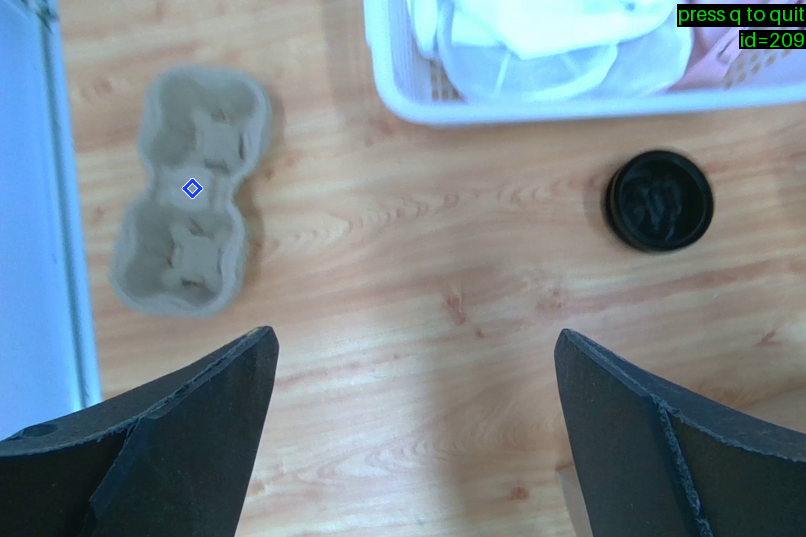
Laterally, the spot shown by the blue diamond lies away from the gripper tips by 18.8 cm to the left.
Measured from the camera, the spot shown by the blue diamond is 40.8 cm away.
